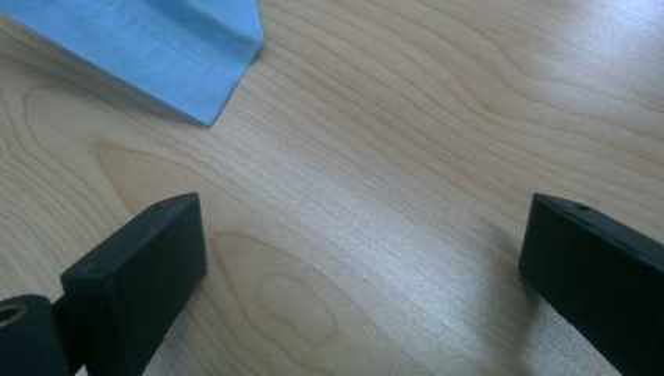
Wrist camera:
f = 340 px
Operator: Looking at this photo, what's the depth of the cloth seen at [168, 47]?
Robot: 12.7 centimetres
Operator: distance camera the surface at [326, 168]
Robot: 11.4 centimetres
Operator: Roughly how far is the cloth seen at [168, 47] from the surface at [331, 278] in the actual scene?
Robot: 10.4 centimetres
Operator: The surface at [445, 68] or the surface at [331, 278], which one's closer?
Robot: the surface at [331, 278]
